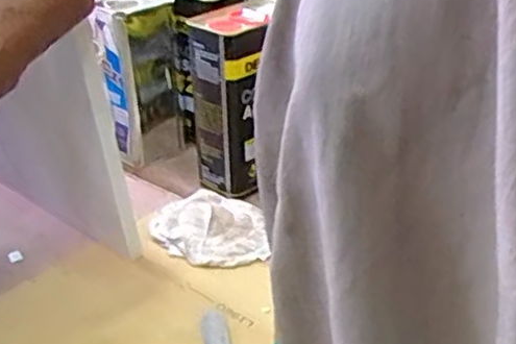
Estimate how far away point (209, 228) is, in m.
0.91
